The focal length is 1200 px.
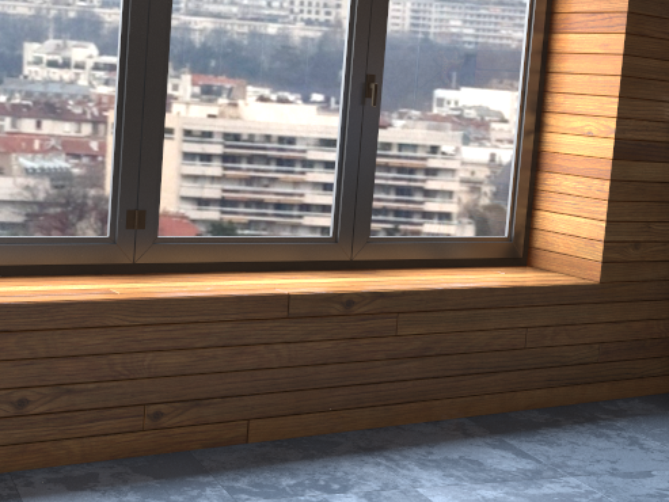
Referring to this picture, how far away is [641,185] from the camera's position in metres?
5.20

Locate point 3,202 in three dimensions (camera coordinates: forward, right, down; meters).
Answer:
(4.13, -1.11, -0.16)

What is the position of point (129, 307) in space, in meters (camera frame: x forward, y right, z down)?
(3.92, -0.66, 0.18)

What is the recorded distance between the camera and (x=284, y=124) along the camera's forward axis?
469 centimetres

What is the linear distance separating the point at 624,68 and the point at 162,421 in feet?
8.04

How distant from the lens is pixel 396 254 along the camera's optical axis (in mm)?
5071

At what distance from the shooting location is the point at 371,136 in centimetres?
491

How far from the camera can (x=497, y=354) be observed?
4859 millimetres

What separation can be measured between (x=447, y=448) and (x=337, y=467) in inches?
19.9

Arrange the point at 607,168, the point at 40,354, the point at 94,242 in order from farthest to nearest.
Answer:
1. the point at 607,168
2. the point at 94,242
3. the point at 40,354

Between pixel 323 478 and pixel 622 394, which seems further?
pixel 622 394

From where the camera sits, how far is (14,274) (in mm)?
4172

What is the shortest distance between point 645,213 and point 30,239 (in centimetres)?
263

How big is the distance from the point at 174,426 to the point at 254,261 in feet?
2.78

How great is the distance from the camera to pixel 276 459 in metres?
4.09

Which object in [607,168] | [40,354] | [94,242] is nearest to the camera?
[40,354]

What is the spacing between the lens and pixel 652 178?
206 inches

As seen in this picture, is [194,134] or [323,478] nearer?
[323,478]

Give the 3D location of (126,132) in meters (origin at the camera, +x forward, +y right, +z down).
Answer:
(4.31, -0.73, -0.42)

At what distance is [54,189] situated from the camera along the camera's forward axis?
4.22 meters

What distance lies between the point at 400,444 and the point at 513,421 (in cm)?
64

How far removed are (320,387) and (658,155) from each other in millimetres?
1933

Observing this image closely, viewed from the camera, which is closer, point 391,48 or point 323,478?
point 323,478
